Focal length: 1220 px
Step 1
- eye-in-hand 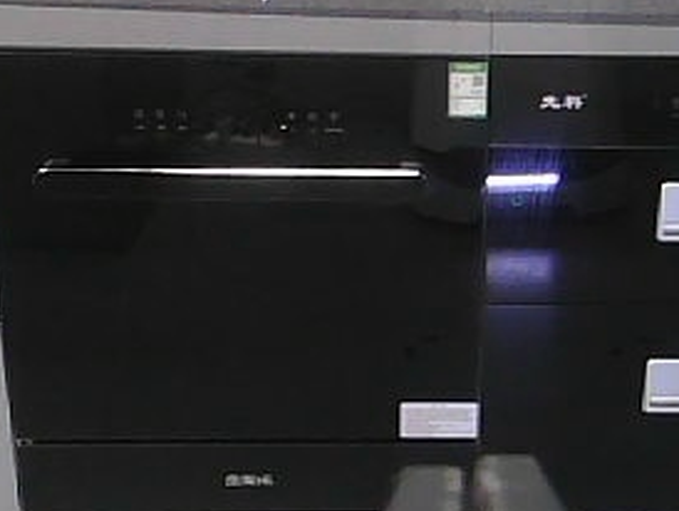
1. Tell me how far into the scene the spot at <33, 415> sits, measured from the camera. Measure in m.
~1.59 meters
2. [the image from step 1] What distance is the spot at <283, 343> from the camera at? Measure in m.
~1.54 meters
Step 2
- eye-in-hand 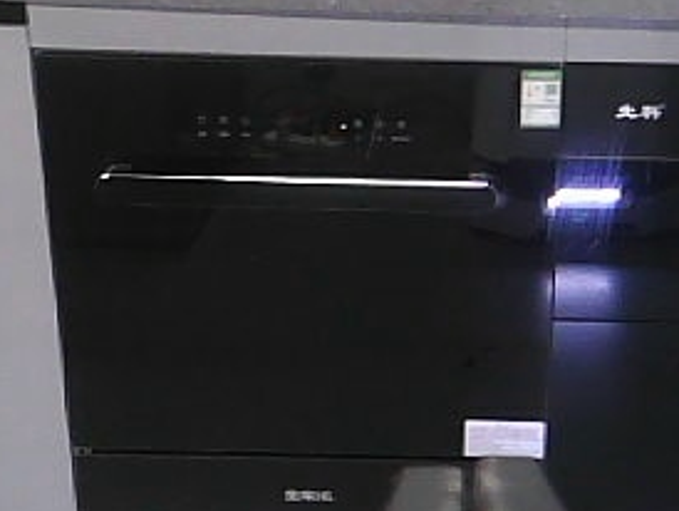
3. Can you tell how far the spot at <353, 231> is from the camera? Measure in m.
~1.42 meters
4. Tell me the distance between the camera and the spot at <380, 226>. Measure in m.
~1.41 meters
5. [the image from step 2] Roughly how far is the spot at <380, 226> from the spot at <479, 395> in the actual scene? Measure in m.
~0.25 meters
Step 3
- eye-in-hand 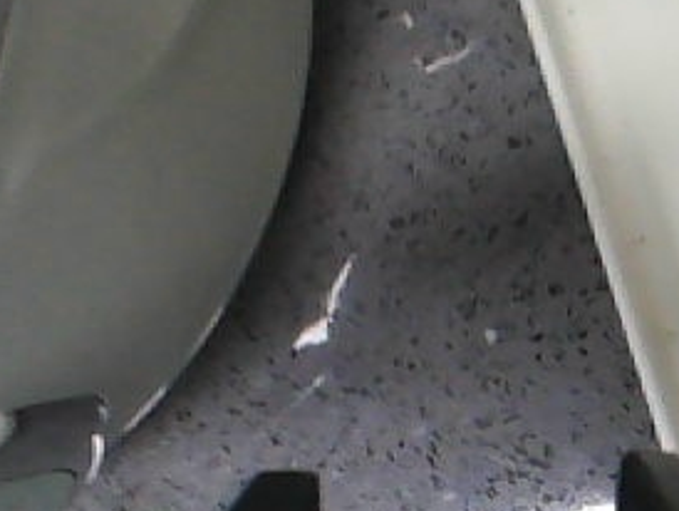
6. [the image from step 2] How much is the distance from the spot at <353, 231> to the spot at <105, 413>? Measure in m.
~0.39 meters
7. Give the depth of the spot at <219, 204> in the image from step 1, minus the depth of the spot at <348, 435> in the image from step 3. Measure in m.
1.20 meters
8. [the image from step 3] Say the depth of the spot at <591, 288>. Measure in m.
~0.27 meters
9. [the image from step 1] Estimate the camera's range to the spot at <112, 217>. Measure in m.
~1.49 meters
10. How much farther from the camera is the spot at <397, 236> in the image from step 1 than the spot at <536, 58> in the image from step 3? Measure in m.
1.21 meters
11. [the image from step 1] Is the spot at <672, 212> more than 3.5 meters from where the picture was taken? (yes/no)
no
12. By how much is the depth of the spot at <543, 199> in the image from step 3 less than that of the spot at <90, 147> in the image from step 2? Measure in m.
1.14 meters
